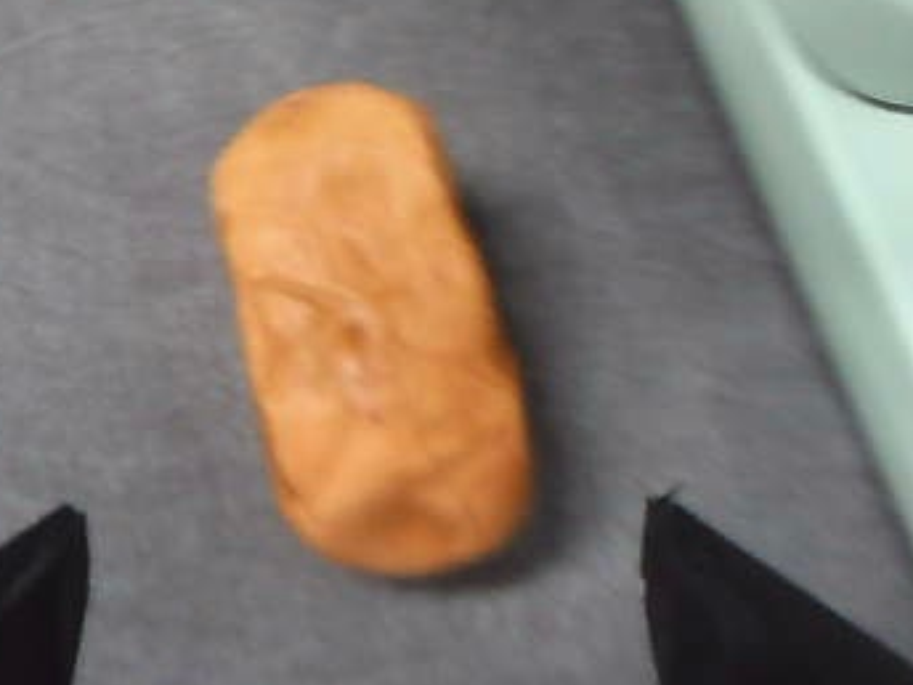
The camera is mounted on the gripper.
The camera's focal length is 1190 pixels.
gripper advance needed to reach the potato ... 3.3 inches.
